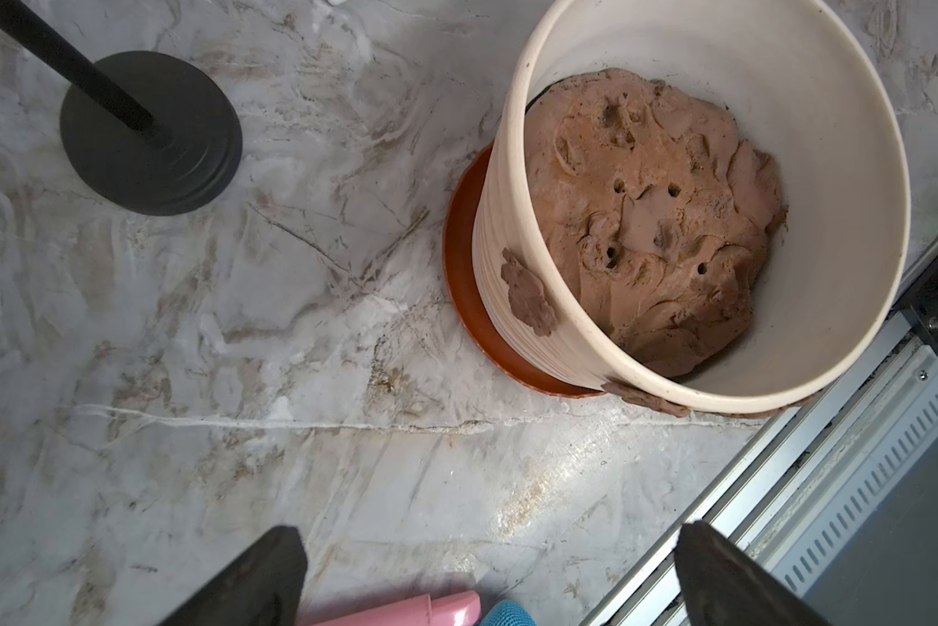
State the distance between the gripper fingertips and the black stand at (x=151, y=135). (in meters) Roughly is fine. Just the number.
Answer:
0.35
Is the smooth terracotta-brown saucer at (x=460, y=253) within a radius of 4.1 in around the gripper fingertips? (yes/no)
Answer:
no
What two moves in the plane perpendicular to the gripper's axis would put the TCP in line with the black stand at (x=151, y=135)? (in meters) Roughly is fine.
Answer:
left by 0.24, then up by 0.08
